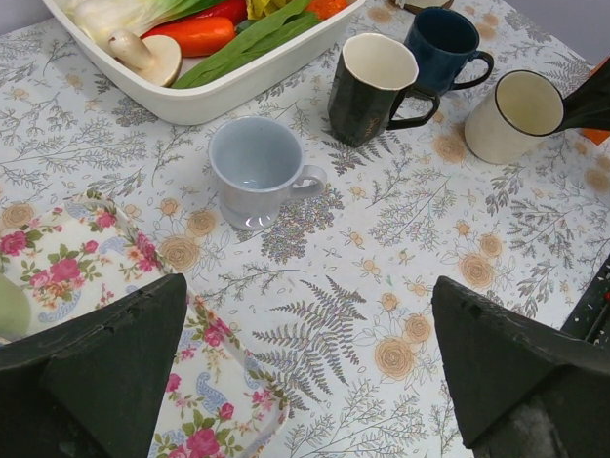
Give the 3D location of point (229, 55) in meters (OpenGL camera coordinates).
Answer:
(-0.087, 0.200, -0.486)

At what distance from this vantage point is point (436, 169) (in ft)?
1.745

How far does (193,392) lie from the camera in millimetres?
363

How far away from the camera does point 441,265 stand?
0.468 m

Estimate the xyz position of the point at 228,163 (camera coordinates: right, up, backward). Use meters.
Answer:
(-0.073, 0.063, -0.405)

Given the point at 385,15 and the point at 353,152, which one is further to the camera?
the point at 385,15

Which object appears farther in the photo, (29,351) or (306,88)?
(306,88)

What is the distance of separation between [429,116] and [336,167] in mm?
121

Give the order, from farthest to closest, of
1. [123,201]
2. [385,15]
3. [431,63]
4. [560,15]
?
[560,15]
[385,15]
[431,63]
[123,201]

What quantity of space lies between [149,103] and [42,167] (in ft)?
0.430

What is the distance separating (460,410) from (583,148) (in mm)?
622

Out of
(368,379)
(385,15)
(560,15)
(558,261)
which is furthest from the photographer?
(560,15)

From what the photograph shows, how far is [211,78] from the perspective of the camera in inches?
18.86

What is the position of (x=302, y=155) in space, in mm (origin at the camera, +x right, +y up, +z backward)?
(-2, 66, -383)

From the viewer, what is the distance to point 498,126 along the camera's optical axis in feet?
1.626

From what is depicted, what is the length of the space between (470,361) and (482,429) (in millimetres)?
16

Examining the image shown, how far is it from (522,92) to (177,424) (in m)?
0.530

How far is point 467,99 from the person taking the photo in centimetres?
60.3

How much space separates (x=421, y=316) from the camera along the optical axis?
17.13 inches

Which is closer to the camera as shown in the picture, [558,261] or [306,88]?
[558,261]

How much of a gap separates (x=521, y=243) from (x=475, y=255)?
0.068 metres

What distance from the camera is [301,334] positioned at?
0.406 m

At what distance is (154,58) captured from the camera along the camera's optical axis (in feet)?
1.575
